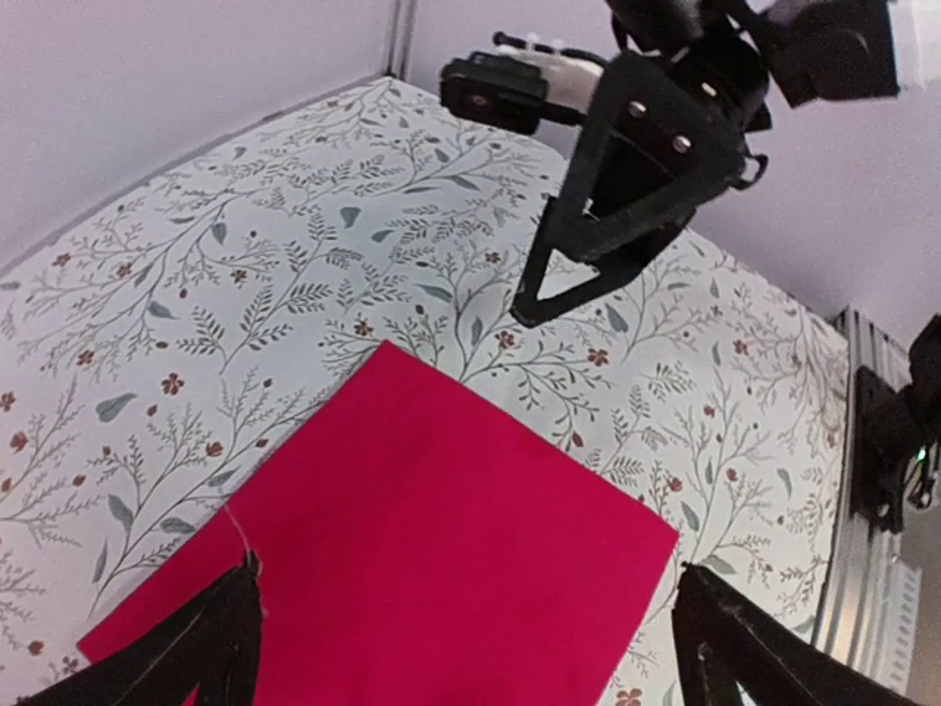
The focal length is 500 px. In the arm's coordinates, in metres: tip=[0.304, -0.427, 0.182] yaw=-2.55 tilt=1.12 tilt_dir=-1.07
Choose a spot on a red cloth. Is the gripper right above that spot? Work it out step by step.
Red cloth: at (449, 565)
Where the gripper would land: (410, 648)
Offset right in the image ≈ 0.019 m
Offset up in the image ≈ 0.048 m
Image right, in the arm's axes = (cos(yaw), sin(yaw)) = (cos(-2.55), sin(-2.55)) = (-0.830, -0.558)
Image up, in the arm's axes = (-sin(yaw), cos(yaw)) = (0.558, -0.830)
Move = offset right · image right + offset up · image up = 0.019 · (-0.830, -0.558) + 0.048 · (0.558, -0.830) = (0.011, -0.050) m
Target = tip + move = (0.304, -0.427) + (0.011, -0.050) = (0.315, -0.477) m
Distance to move = √(0.011² + (-0.050)²) = 0.051 m
Lined up (within 0.02 m)? 0.051 ≥ 0.02, so no
